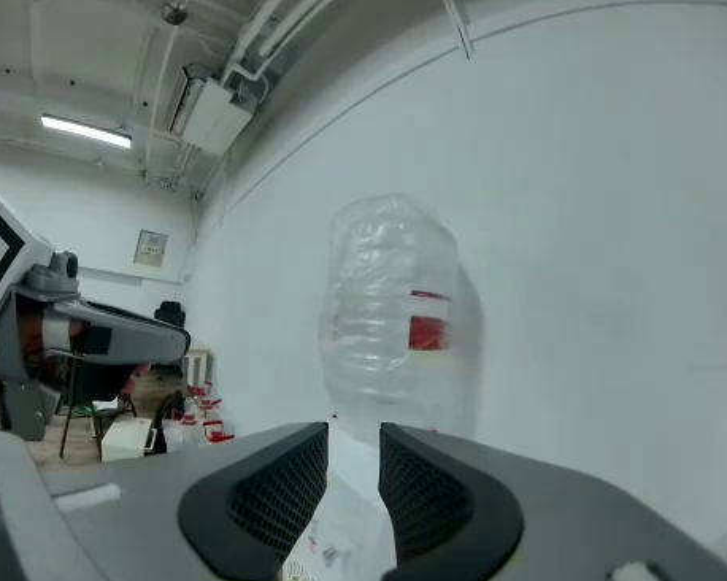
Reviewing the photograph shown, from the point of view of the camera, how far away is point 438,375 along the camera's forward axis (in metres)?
0.393

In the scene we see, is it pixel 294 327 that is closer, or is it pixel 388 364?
pixel 388 364

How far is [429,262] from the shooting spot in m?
0.416

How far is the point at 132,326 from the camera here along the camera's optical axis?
0.125 m

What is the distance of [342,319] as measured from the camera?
440 mm

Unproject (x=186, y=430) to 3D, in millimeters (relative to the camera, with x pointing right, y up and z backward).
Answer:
(-909, -709, -928)

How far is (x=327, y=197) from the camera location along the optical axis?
1.013m

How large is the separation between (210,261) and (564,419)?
296.6 centimetres

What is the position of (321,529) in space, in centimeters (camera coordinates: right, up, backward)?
(-8.1, -48.1, -34.7)

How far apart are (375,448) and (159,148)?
164.67 inches

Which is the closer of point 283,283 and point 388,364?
point 388,364

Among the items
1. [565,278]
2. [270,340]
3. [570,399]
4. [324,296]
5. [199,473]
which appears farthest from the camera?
[270,340]

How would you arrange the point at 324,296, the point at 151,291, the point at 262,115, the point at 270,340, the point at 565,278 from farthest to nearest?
the point at 151,291 > the point at 262,115 > the point at 270,340 > the point at 324,296 > the point at 565,278

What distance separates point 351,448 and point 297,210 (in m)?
1.096

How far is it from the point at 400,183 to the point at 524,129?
39.3 cm

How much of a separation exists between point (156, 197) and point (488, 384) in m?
4.907

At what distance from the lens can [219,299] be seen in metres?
1.864

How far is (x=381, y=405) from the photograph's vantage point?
0.376 m

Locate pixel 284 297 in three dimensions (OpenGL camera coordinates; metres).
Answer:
(-0.370, -0.031, -1.093)

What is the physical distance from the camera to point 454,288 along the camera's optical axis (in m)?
0.449

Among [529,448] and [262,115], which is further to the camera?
[262,115]

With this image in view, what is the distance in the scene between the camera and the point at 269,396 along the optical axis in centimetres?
104.7

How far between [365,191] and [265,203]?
95.2 centimetres
